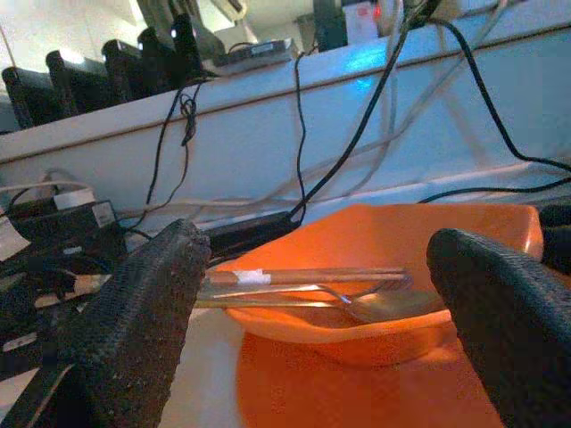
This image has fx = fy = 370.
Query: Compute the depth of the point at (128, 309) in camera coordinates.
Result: ~6.5 centimetres
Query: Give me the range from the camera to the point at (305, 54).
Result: ~47.8 centimetres
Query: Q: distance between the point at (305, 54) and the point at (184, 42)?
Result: ~19.8 centimetres
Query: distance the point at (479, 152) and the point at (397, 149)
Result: ~11.2 centimetres
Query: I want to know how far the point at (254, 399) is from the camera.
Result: ~19.1 centimetres
